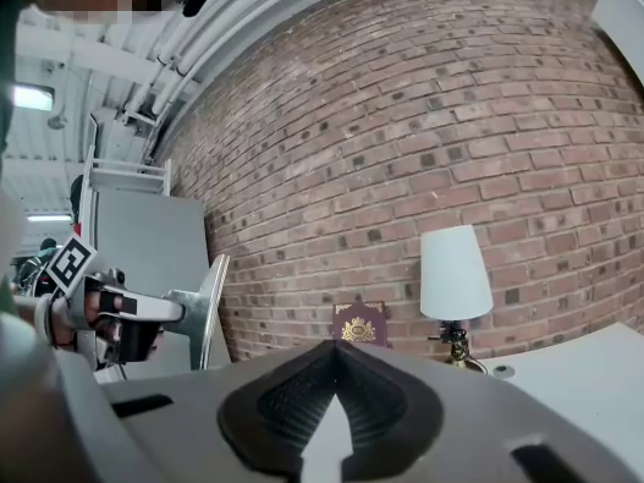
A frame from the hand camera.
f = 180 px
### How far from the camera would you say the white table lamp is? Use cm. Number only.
30.9

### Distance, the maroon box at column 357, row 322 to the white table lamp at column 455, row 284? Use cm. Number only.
29.0

